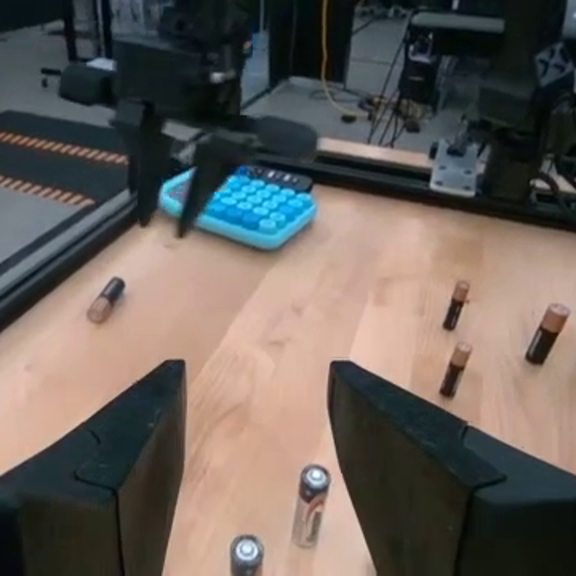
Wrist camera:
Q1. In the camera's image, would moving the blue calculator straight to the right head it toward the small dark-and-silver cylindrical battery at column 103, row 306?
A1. no

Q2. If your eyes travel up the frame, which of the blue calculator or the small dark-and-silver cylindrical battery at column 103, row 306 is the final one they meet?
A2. the blue calculator

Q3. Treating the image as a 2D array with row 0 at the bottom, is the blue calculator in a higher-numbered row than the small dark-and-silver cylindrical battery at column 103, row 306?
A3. yes

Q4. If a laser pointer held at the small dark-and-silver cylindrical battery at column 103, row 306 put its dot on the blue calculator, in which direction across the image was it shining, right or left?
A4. right

